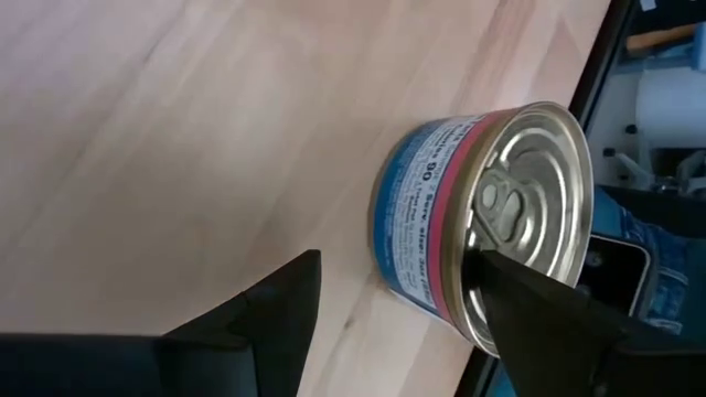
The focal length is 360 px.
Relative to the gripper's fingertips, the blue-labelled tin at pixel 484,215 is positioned 28 mm to the right, 16 mm up and 1 mm forward.
